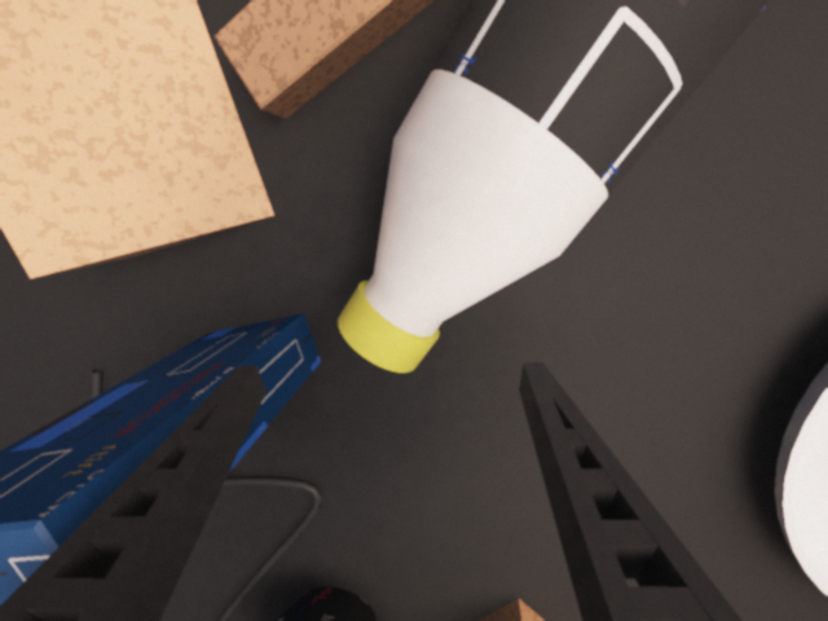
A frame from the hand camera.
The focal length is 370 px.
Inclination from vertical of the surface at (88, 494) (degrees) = 0
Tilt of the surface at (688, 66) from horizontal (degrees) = 43
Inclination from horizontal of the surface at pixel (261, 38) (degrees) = 0
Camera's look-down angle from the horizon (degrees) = 70
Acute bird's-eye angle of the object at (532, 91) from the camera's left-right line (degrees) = 57
